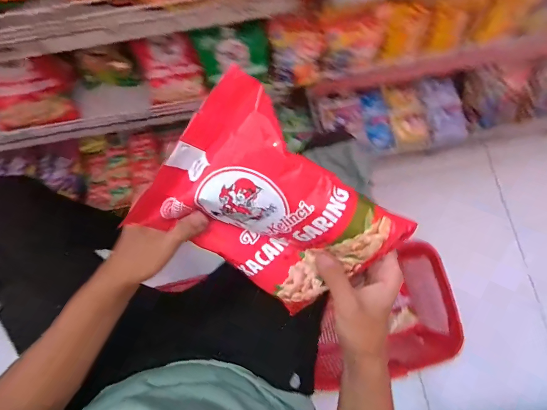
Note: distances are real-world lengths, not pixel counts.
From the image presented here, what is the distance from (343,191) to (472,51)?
25.37 inches

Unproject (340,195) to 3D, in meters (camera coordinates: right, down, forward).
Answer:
(0.053, -0.008, 0.267)

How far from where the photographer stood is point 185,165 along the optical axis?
251 millimetres

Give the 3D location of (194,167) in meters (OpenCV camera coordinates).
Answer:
(-0.062, -0.029, 0.256)

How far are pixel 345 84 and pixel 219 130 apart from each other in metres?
0.644

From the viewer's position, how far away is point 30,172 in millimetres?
811

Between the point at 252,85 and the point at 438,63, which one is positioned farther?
the point at 438,63

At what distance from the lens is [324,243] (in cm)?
28.1

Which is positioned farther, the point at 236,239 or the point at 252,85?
the point at 236,239

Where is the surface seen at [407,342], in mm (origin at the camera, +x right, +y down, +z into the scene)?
(361, 370, 905)

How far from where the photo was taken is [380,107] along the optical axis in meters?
0.874

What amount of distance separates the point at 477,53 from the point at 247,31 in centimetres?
50.4

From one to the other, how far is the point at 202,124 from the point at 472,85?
2.986 ft

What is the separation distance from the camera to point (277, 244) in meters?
0.302

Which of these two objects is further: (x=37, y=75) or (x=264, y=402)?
(x=37, y=75)

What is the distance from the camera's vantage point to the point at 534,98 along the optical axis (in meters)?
0.901

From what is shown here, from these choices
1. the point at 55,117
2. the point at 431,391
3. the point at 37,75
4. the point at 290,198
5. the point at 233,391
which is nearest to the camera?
the point at 290,198

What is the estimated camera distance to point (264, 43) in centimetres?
57.4

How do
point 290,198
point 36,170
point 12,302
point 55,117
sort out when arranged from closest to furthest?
point 290,198, point 12,302, point 55,117, point 36,170

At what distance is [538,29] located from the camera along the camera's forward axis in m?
0.698

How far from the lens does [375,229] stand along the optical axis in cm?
27.8

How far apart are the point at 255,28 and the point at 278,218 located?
420mm

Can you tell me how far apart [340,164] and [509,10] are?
45.7 centimetres
